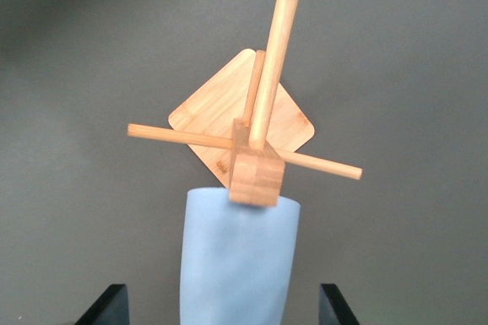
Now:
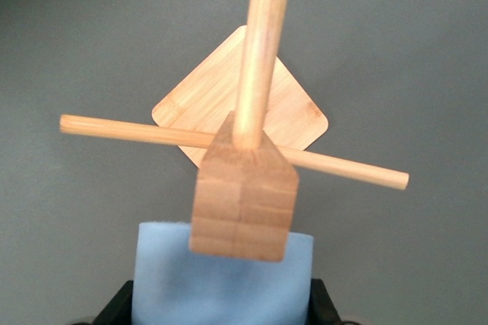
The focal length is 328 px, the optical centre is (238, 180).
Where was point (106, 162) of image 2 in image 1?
[128, 159]
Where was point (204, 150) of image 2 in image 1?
[211, 150]
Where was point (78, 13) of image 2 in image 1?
[109, 34]
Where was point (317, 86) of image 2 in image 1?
[305, 99]
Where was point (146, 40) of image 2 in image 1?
[165, 58]
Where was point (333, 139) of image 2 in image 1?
[319, 144]
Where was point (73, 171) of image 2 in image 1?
[99, 166]
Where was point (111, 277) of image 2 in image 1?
[127, 257]
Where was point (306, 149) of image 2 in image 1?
[296, 151]
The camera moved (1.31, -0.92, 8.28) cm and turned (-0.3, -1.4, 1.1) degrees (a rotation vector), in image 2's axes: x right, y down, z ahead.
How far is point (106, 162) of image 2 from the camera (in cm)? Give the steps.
Same point in image 1: (128, 159)
Lens distortion: small
Without the rotation = (128, 159) rotated by (0.3, 1.4, -1.1) degrees = (136, 159)
Disparity in x = 136 - 106 = 30 px
Pixels from centre = 136 - 238 = -102 px
Depth = (focal length × move right - pixels from centre × move ahead) / disparity = (328 × 1.31 - (-102) × 8.28) / 30 = (429.68 - (-844.56)) / 30 = 1274.24 / 30 = 42.5 cm
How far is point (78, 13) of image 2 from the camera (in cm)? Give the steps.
Same point in image 1: (109, 34)
Lens distortion: small
Without the rotation = (109, 34) rotated by (0.3, 1.4, -1.1) degrees = (115, 36)
Disparity in x = 115 - 78 = 37 px
Pixels from centre = 115 - 238 = -123 px
Depth = (focal length × move right - pixels from centre × move ahead) / disparity = (328 × 1.31 - (-123) × 8.28) / 37 = (429.68 - (-1018.44)) / 37 = 1448.12 / 37 = 39.1 cm
